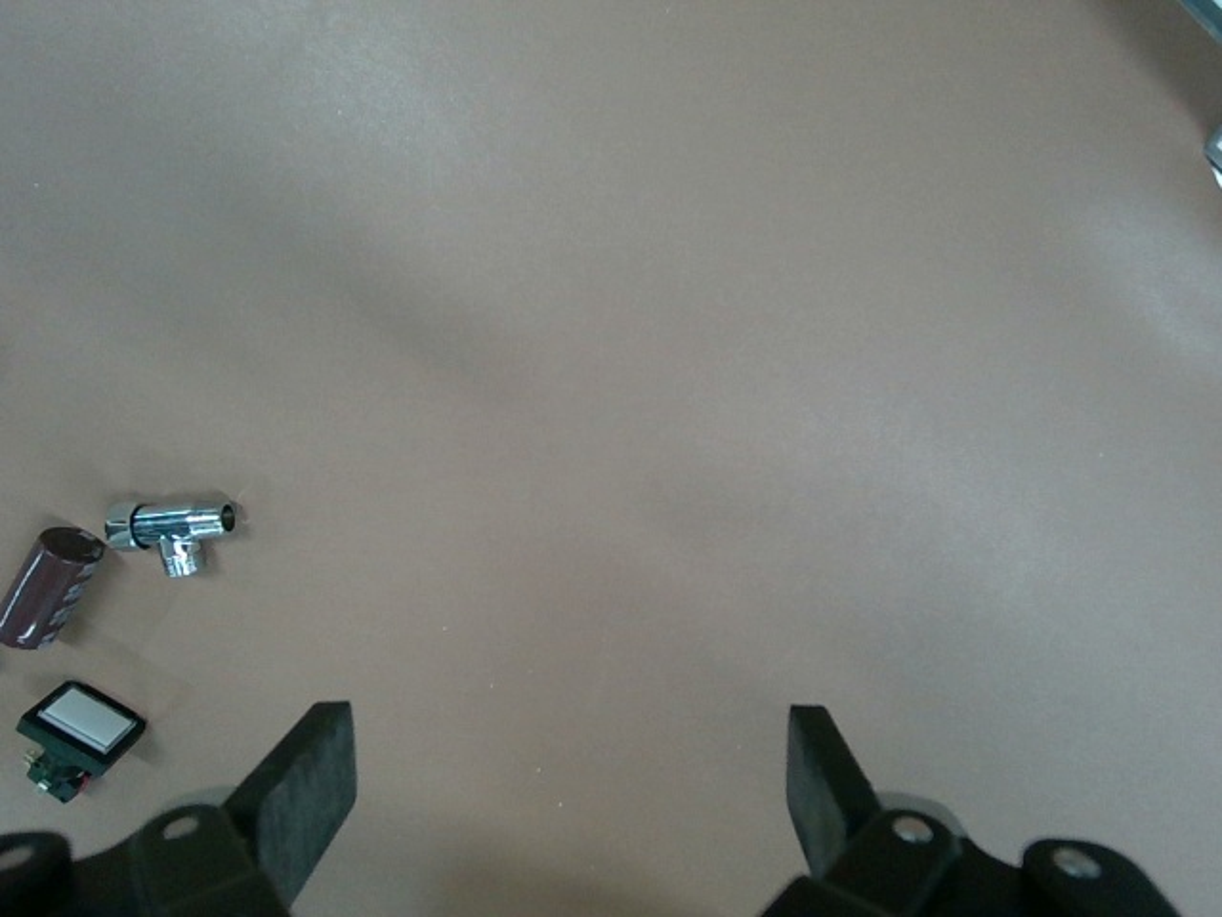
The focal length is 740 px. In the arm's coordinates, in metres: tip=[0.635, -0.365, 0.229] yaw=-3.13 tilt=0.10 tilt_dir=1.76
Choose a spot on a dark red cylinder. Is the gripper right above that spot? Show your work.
Dark red cylinder: pixel (48, 587)
Going straight down, the gripper lands at: (589, 500)
Gap right in the image ~ -0.280 m
Gap up in the image ~ -0.035 m
Image right, in the arm's axes = (cos(yaw), sin(yaw)) = (cos(-3.13), sin(-3.13)) = (-1.000, -0.012)
Image up, in the arm's axes = (-sin(yaw), cos(yaw)) = (0.012, -1.000)
Move = gap right * image right + gap up * image up = -0.280 * (-1.000, -0.012) + (-0.035) * (0.012, -1.000) = (0.280, 0.038) m
New position = tip + move = (0.635, -0.365) + (0.280, 0.038) = (0.915, -0.327) m
Length of the move = sqrt(0.280**2 + 0.038**2) = 0.283 m
Lined up (within 0.02 m)? 0.283 >= 0.02, so no
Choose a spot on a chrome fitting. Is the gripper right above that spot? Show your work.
Chrome fitting: pixel (172, 530)
Going straight down, the gripper lands at: (589, 500)
Gap right in the image ~ -0.214 m
Gap up in the image ~ -0.007 m
Image right, in the arm's axes = (cos(yaw), sin(yaw)) = (cos(-3.13), sin(-3.13)) = (-1.000, -0.012)
Image up, in the arm's axes = (-sin(yaw), cos(yaw)) = (0.012, -1.000)
Move = gap right * image right + gap up * image up = -0.214 * (-1.000, -0.012) + (-0.007) * (0.012, -1.000) = (0.214, 0.010) m
New position = tip + move = (0.635, -0.365) + (0.214, 0.010) = (0.849, -0.355) m
Length of the move = sqrt(0.214**2 + 0.010**2) = 0.214 m
Lined up (within 0.02 m)? 0.214 >= 0.02, so no
